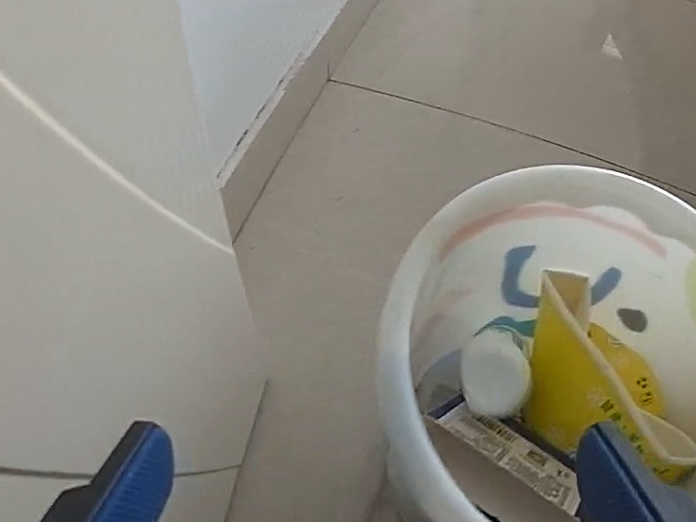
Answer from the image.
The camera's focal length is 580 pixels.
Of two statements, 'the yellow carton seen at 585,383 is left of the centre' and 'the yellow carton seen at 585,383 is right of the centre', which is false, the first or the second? the first
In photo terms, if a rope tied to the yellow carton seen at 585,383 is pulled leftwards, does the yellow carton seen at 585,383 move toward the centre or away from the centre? toward the centre
